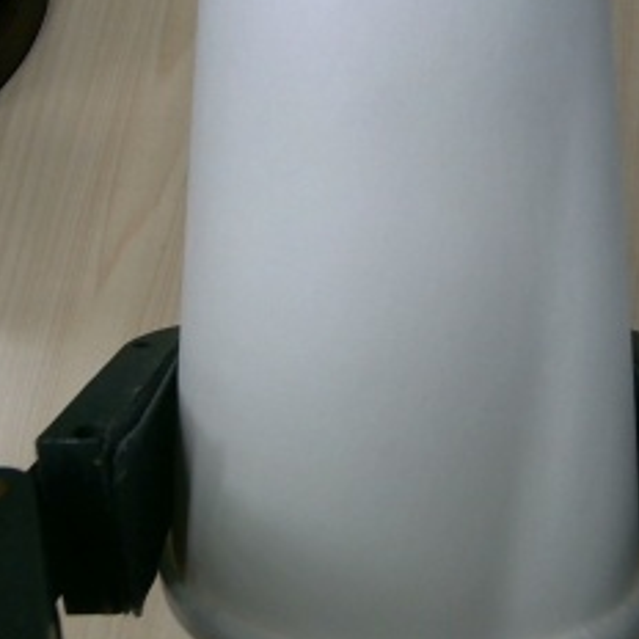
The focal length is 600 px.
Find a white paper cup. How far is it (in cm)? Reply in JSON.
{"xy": [406, 290], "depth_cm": 5.9}
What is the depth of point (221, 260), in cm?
6.8
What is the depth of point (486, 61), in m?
0.060
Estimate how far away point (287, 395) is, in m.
0.061
